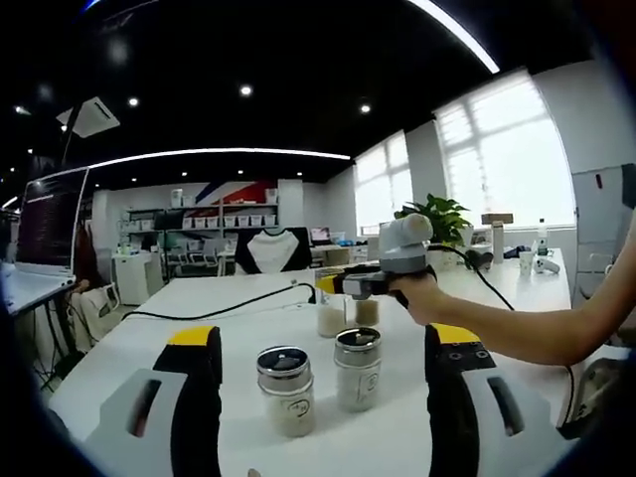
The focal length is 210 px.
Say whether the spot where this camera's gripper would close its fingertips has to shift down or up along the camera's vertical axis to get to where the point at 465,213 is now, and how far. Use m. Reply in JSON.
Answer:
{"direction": "up", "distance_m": 0.341}

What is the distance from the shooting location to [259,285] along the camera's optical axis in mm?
796

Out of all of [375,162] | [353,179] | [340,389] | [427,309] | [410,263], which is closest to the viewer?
[340,389]

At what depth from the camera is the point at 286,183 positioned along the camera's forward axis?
5368mm

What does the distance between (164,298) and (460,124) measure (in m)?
3.219

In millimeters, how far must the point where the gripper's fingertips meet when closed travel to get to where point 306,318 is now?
359

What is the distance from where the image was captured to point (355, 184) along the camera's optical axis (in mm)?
4508

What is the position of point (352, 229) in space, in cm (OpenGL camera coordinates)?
(62.2, 16.6, -469.9)

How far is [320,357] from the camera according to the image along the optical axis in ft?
0.940

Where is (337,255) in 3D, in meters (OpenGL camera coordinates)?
(0.204, -0.314, -3.362)

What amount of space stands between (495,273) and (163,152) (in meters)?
4.401

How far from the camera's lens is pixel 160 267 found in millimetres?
3105

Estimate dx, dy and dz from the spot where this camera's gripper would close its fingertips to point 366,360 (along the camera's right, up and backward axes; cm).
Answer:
(4.0, -6.1, -3.7)

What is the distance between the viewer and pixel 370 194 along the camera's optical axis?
407.0cm

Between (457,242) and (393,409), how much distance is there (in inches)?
36.62

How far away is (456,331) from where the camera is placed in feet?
0.285

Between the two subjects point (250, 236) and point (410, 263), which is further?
point (250, 236)

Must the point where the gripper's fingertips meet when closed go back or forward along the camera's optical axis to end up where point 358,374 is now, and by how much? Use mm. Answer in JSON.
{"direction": "forward", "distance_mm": 36}

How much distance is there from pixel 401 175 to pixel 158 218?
4.327 m

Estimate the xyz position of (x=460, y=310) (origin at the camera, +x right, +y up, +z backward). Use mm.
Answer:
(160, -87, -197)

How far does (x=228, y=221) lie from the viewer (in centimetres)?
464.9

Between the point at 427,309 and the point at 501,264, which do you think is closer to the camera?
the point at 427,309

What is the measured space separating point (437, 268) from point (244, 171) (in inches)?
206.32

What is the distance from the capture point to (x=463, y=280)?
0.636 metres

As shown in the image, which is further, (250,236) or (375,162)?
(375,162)

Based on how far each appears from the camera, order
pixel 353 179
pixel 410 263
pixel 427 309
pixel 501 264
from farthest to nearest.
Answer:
1. pixel 353 179
2. pixel 501 264
3. pixel 410 263
4. pixel 427 309

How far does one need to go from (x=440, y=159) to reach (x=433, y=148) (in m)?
0.212
